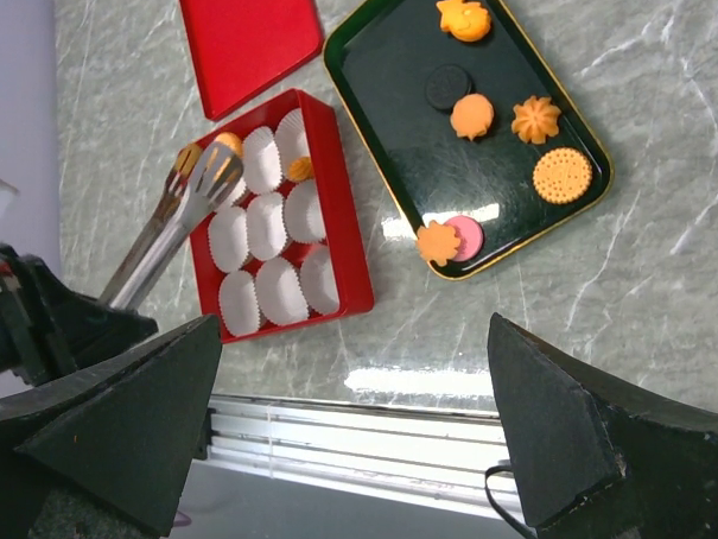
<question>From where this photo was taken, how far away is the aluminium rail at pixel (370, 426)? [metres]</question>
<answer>Approximately 0.510 m.</answer>
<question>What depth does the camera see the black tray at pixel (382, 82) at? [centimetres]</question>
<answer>Approximately 50.7 cm.</answer>
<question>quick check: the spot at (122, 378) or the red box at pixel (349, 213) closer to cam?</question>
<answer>Closer: the spot at (122, 378)</answer>
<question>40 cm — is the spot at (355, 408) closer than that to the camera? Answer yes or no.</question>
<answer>no</answer>
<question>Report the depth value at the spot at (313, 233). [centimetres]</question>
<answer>About 54.5 cm.</answer>
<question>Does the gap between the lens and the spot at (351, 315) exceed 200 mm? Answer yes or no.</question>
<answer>yes</answer>
